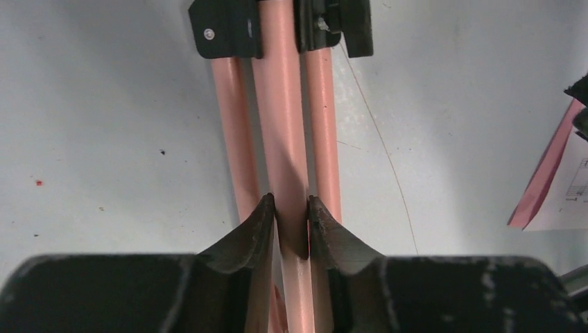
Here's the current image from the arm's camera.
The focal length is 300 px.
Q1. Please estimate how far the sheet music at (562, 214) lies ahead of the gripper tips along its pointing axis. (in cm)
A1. About 3.2 centimetres along the axis.

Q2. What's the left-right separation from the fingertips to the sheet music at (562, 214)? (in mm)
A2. Estimate: 199 millimetres to the right.

